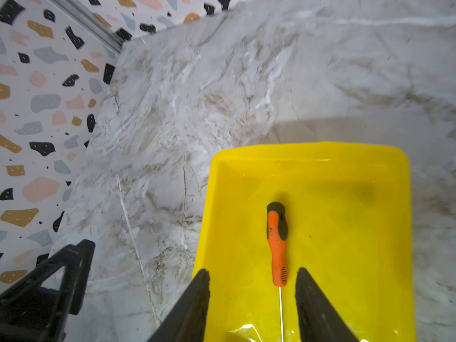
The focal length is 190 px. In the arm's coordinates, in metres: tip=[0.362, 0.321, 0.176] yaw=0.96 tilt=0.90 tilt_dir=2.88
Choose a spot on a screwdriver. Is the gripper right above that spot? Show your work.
Screwdriver: pixel (276, 223)
Spot straight below the gripper: (304, 262)
Gap right in the picture ≈ -0.023 m
Gap up in the picture ≈ 0.039 m
Picture right, in the arm's axes = (cos(yaw), sin(yaw)) = (cos(0.96), sin(0.96)) = (0.574, 0.819)
Picture up, in the arm's axes = (-sin(yaw), cos(yaw)) = (-0.819, 0.574)
Move = gap right × picture right + gap up × picture up = -0.023 × (0.574, 0.819) + 0.039 × (-0.819, 0.574) = (-0.045, 0.004) m
New position = tip + move = (0.362, 0.321) + (-0.045, 0.004) = (0.317, 0.325) m
Length of the move = √((-0.045)² + 0.004²) = 0.045 m
Lined up (within 0.02 m)? 0.045 ≥ 0.02, so no
